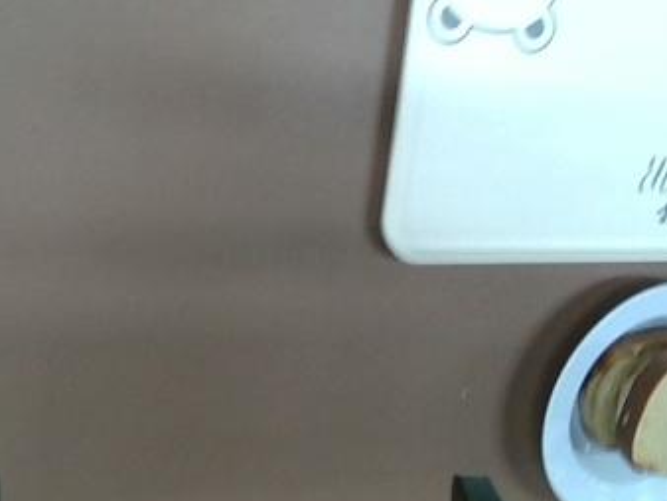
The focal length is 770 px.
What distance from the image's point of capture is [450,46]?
53.0cm

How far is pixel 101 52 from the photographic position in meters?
0.441

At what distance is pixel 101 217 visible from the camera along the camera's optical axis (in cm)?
46.9

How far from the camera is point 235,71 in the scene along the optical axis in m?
0.477

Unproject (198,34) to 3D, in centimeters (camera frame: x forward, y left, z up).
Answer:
(46.1, 8.3, 13.3)

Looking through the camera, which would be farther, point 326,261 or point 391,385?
point 391,385

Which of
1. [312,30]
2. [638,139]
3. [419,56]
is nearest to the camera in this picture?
[312,30]

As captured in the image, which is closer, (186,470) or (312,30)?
(312,30)

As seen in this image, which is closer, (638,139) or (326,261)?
(326,261)

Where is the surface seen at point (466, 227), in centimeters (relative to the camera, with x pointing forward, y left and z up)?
(57.8, -9.8, 1.7)

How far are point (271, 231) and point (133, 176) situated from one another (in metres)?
0.101

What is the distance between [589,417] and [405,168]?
282mm

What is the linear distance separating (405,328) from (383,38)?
8.43 inches

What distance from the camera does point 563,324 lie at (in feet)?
2.124

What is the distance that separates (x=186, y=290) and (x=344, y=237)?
117 millimetres

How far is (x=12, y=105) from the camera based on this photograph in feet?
1.410

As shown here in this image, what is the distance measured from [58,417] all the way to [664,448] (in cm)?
46.3

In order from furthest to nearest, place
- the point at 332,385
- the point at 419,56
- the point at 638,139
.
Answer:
1. the point at 638,139
2. the point at 332,385
3. the point at 419,56

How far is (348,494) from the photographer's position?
1.995 ft

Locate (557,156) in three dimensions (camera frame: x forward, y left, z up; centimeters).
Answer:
(59.3, -16.9, 7.2)

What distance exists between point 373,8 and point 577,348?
1.012ft

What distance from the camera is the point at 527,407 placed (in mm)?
657

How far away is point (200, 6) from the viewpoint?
457 millimetres
